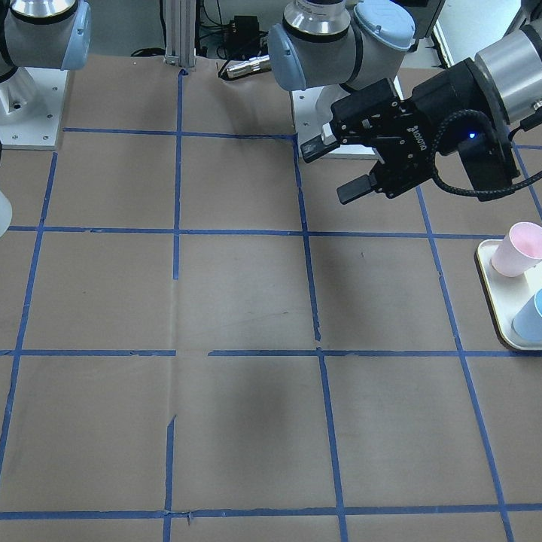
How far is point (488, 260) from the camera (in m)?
0.957
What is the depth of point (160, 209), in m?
0.991
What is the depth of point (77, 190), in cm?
100.5
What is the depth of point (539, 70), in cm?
44.2
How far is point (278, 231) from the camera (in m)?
0.982
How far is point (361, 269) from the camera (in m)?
0.945
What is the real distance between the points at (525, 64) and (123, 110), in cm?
83.1
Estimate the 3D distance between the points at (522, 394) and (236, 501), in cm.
49.2
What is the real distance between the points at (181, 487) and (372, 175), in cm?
50.0
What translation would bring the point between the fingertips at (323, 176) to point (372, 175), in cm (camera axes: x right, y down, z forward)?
5.8, -0.5, 1.8
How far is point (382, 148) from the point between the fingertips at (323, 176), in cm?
6.9
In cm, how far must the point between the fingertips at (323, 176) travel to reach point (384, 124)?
8.7
